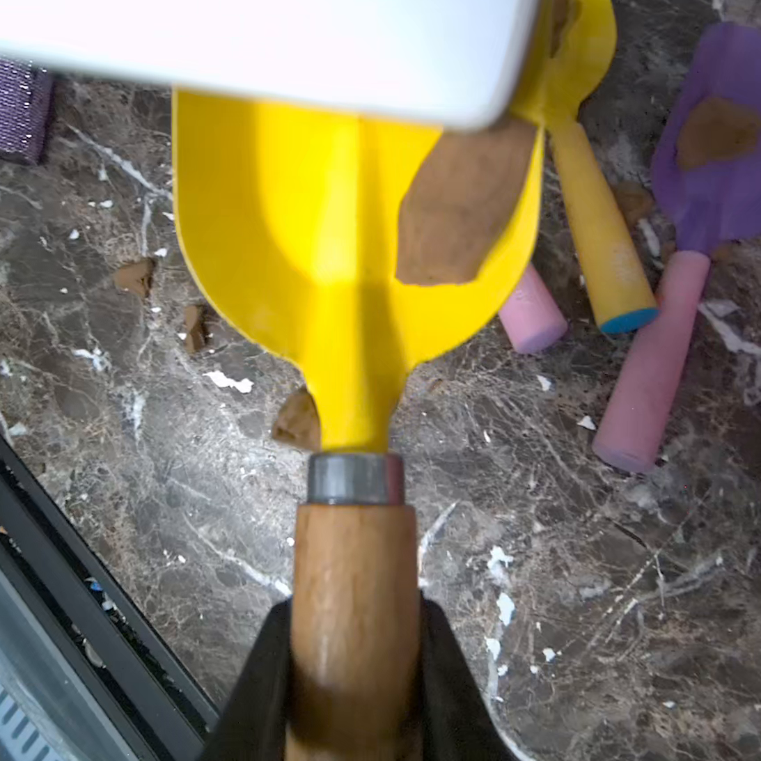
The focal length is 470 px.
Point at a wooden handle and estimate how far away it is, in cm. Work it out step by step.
Location: (356, 588)
Opposite edges: (291, 632), (418, 634)
Apparent size = √((418 − 291)² + (634 − 632)²) = 127 px
Real size ≈ 2.0 cm
Distance from the camera = focal length × real size ÷ apparent size = 470 × 2.0 ÷ 127 = 7.4 cm
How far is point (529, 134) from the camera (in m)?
0.078
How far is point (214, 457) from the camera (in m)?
0.288
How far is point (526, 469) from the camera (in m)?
0.248
